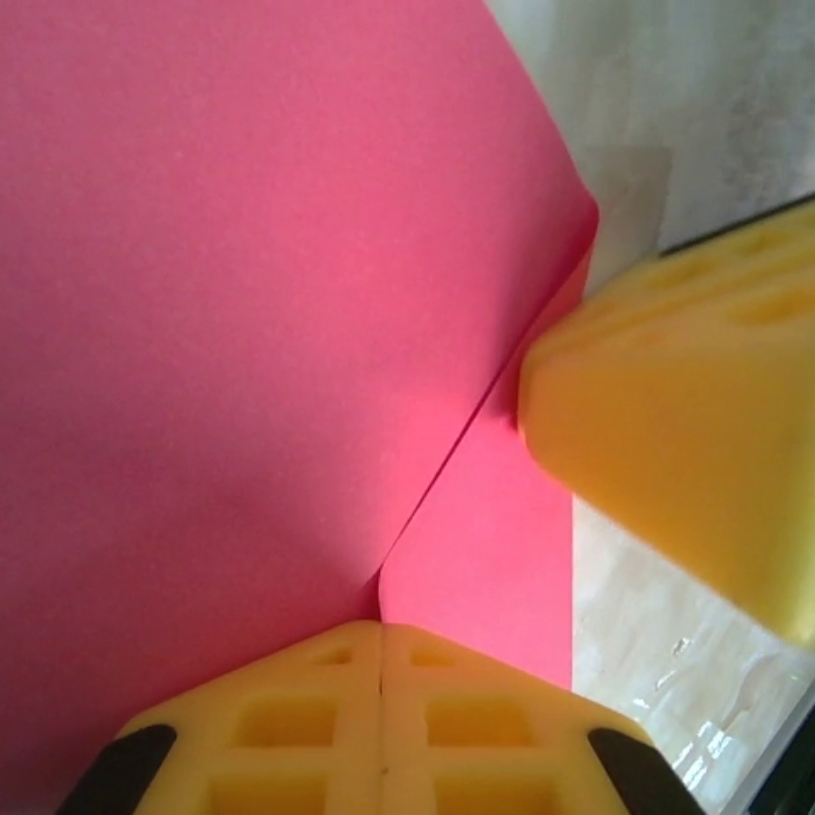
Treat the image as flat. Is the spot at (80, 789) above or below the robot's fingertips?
below

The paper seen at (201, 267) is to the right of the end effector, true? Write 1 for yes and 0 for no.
0

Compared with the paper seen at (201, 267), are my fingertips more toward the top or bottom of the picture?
bottom

